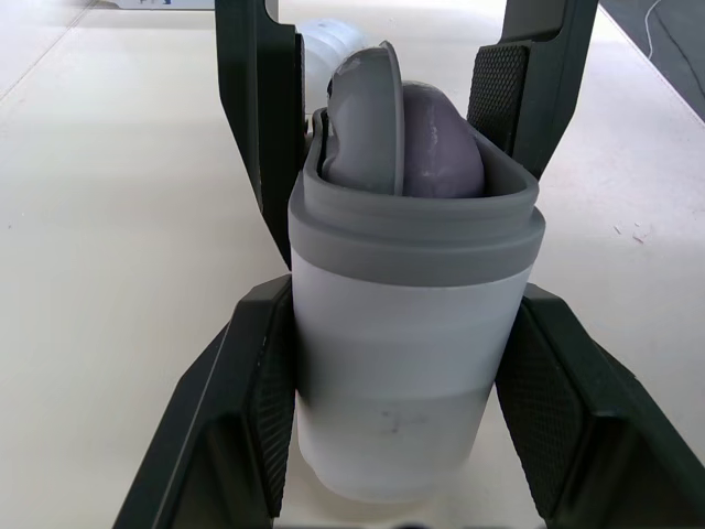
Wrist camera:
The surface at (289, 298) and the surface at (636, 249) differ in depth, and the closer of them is the surface at (289, 298).
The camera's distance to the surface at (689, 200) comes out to 0.188 metres.
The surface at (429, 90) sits 0.078 metres from the camera.
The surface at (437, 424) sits 0.078 metres from the camera.
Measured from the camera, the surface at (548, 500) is 0.068 metres away.
